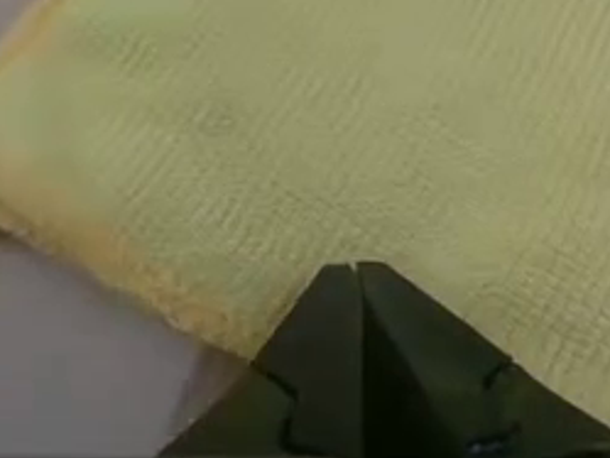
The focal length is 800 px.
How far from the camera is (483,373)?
0.076 meters

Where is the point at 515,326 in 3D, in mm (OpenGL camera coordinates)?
(28, -13, -111)

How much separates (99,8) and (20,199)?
0.033 metres

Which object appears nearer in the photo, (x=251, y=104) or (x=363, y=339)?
(x=363, y=339)

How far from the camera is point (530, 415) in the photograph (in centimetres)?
6.8

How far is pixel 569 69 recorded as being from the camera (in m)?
0.121

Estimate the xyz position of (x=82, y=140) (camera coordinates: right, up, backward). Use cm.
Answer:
(-3.4, 1.3, -11.8)

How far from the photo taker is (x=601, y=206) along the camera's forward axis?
0.115 metres

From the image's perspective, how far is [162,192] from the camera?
11.5 centimetres

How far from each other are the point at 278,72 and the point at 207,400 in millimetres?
50

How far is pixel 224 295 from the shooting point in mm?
111

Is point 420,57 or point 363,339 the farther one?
point 420,57

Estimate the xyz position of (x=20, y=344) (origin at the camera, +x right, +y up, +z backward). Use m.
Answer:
(-0.040, -0.016, -0.111)

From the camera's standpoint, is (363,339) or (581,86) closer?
(363,339)

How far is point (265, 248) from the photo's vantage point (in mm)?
113

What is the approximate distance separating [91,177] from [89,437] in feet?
0.119

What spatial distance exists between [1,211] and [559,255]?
81 millimetres

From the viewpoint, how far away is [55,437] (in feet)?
0.355

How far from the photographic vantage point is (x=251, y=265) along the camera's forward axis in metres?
0.112

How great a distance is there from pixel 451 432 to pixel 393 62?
0.070 m
